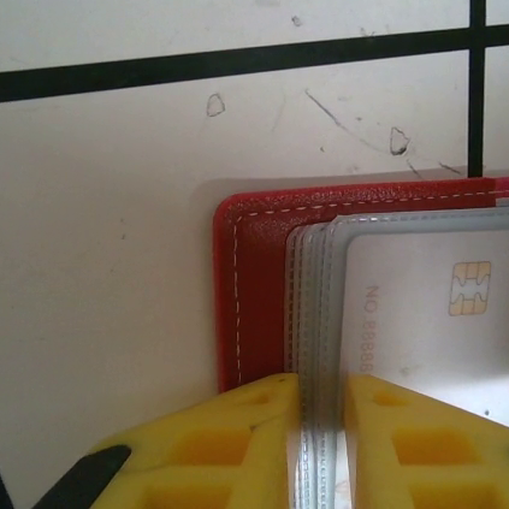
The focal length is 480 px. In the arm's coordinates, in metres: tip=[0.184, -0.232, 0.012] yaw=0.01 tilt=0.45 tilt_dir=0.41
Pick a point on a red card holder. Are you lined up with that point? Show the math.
Red card holder: pixel (254, 223)
Where the gripper would land: (322, 396)
Gap right in the image ~ -0.012 m
Gap up in the image ~ 0.035 m
Image right, in the arm's axes = (cos(yaw), sin(yaw)) = (cos(0.01), sin(0.01)) = (1.000, 0.010)
Image up, in the arm's axes = (-sin(yaw), cos(yaw)) = (-0.010, 1.000)
Move = gap right * image right + gap up * image up = -0.012 * (1.000, 0.010) + 0.035 * (-0.010, 1.000) = (-0.012, 0.035) m
Goal = tip + move = (0.184, -0.232) + (-0.012, 0.035) = (0.172, -0.197) m
Length of the move = sqrt((-0.012)**2 + 0.035**2) = 0.037 m
Lined up (within 0.02 m)? 0.037 >= 0.02, so no
